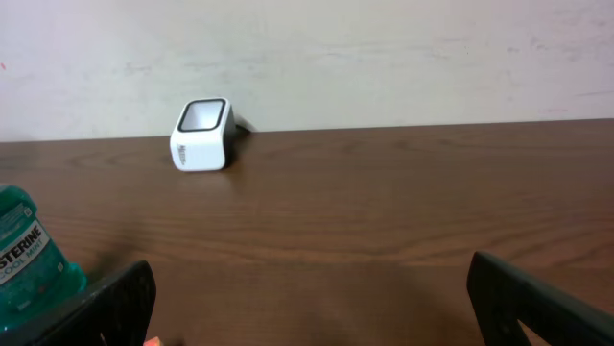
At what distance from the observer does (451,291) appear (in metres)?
0.27

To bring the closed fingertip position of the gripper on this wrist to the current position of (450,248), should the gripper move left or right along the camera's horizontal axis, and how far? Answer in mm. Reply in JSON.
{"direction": "right", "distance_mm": 148}

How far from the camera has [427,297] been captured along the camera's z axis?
0.879 ft

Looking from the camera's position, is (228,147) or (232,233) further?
(228,147)

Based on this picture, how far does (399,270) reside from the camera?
29.6cm

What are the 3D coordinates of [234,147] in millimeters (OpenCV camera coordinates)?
(-127, -44, 569)

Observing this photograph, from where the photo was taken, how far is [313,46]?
0.53 metres

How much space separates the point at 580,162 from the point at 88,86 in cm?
84.9

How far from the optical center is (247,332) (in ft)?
0.84

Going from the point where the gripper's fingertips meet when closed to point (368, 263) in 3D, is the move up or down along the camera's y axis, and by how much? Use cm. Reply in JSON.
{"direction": "down", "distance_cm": 5.6}

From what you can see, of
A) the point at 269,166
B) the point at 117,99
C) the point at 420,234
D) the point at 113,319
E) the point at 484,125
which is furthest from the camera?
the point at 117,99

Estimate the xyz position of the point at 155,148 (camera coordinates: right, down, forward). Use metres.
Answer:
(-0.286, -0.045, 0.599)

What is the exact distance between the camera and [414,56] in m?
0.52

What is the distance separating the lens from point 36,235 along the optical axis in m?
0.26

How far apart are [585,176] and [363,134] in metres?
0.31

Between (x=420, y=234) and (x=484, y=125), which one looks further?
(x=484, y=125)

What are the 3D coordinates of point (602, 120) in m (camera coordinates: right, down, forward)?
(0.504, -0.086, 0.522)

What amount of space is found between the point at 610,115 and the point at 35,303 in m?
0.82

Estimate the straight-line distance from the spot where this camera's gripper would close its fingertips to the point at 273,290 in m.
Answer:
0.21

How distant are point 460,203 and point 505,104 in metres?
0.28

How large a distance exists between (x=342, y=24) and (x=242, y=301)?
44.2 cm

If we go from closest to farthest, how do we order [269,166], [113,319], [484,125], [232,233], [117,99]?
1. [113,319]
2. [232,233]
3. [269,166]
4. [484,125]
5. [117,99]

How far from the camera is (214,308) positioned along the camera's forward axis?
11.06 inches

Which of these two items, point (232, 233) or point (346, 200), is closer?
point (232, 233)

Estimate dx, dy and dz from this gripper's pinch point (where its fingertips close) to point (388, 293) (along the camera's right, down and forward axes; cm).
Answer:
(7.5, 7.3, 18.1)

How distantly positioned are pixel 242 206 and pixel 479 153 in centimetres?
35.8

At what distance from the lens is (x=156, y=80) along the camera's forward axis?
1.957 feet
